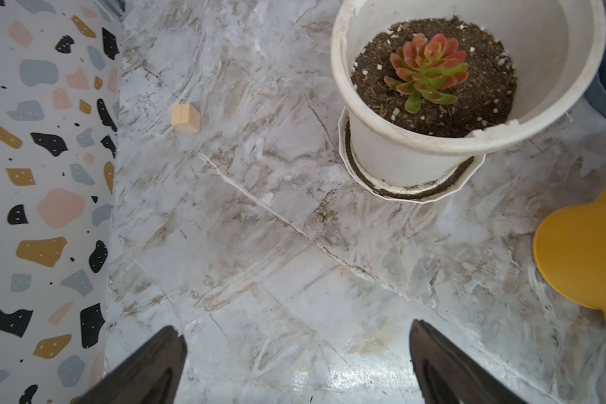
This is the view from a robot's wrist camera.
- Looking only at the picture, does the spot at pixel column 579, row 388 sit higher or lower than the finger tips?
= lower
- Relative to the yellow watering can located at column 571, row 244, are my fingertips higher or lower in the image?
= lower
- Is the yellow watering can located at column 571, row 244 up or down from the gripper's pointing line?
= down
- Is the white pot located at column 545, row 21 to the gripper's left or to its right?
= right
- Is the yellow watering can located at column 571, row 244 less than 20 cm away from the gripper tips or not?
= no
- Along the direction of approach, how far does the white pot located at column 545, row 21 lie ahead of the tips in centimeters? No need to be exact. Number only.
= 14
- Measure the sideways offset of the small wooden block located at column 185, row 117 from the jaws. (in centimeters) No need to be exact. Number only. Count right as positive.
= -16
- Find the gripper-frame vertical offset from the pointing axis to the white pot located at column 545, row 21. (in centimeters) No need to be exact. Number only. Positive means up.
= 12
